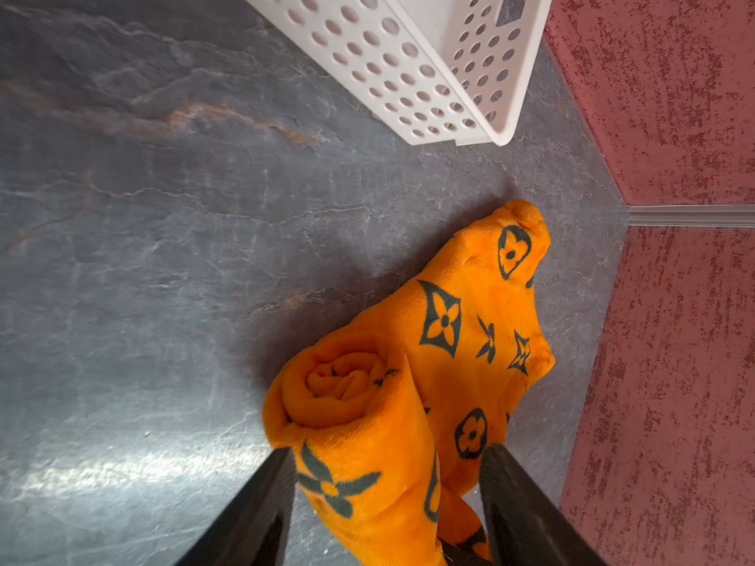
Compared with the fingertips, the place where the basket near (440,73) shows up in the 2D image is higher.
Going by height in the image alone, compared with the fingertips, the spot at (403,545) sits lower.
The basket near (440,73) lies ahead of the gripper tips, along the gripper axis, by 138 mm.
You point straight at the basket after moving 28 mm right and 104 mm up.
